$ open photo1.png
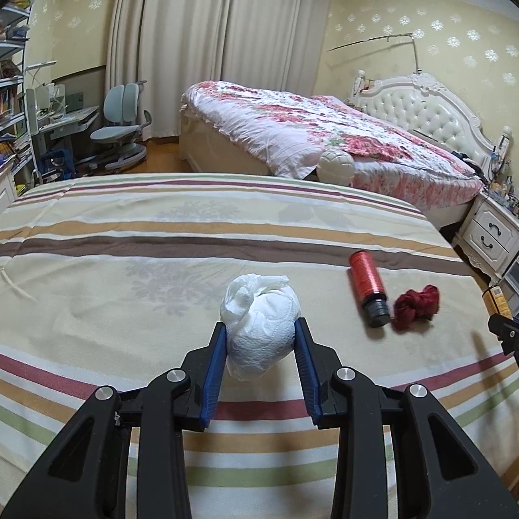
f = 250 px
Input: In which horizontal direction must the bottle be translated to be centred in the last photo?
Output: left
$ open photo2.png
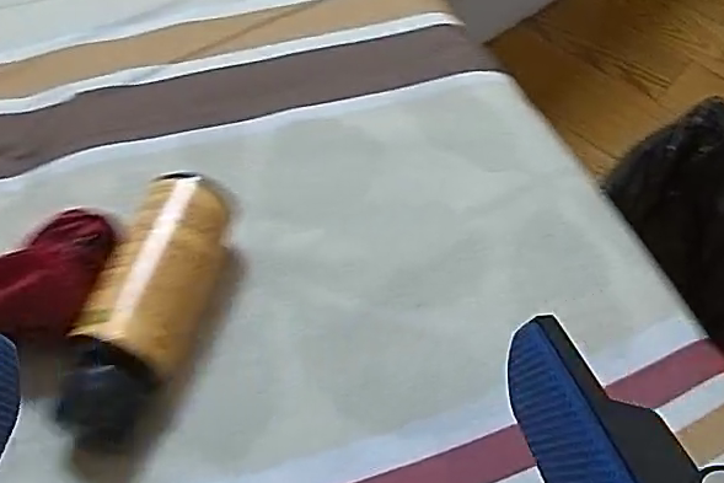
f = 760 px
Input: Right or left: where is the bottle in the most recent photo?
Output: left
